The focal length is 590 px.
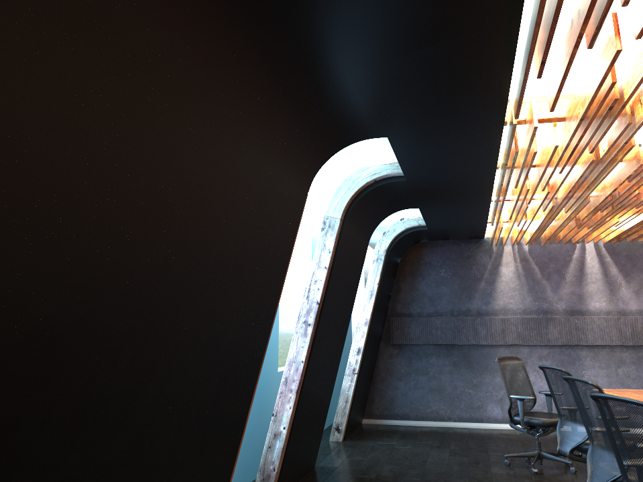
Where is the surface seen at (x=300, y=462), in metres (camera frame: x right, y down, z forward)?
(-0.22, 2.29, 6.56)

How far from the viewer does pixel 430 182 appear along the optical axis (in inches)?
239

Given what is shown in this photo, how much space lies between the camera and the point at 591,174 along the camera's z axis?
18.2ft

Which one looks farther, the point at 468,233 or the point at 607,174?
the point at 468,233

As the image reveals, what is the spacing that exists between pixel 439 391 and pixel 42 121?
9393 millimetres

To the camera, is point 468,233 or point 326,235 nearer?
point 326,235

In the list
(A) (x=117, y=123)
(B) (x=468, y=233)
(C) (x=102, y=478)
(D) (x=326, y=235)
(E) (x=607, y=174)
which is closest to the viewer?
(A) (x=117, y=123)

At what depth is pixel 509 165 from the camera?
16.9 ft

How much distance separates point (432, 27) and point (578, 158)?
8.08ft

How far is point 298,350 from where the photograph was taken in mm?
5905

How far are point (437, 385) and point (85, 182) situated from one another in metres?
9.06

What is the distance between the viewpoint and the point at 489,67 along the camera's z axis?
3.27m

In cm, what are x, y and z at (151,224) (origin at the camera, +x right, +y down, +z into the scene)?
(-75, -7, 262)

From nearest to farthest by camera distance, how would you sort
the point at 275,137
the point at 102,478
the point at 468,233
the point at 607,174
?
1. the point at 102,478
2. the point at 275,137
3. the point at 607,174
4. the point at 468,233

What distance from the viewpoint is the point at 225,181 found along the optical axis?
3207 millimetres

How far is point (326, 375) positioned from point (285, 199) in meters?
3.23

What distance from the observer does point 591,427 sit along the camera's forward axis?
4.91 metres

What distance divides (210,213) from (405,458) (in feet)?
18.9

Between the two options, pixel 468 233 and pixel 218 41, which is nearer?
pixel 218 41

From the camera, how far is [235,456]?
4.47 metres

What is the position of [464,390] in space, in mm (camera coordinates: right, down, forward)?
(2381, 2445, 10218)

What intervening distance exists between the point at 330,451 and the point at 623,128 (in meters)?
5.88

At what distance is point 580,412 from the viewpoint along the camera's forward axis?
4.95 metres
